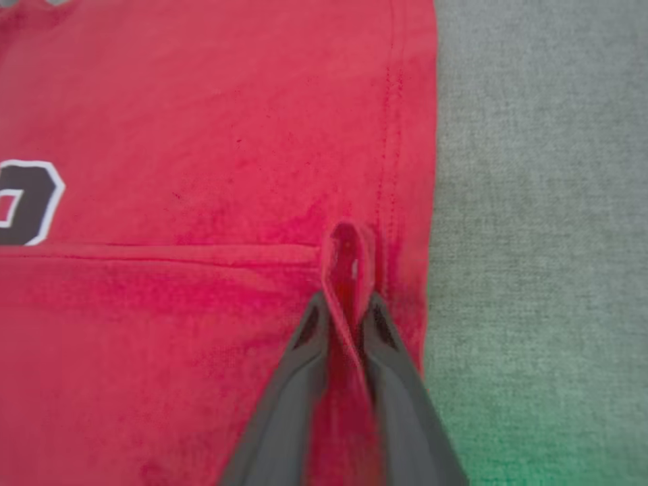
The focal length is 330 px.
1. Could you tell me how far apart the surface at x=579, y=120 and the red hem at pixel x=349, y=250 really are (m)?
0.095
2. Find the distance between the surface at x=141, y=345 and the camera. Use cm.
10.7
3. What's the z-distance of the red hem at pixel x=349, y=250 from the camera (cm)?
10.0
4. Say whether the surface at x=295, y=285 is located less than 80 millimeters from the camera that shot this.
nope
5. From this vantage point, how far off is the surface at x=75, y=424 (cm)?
10.4
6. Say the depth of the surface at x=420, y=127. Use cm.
11.8
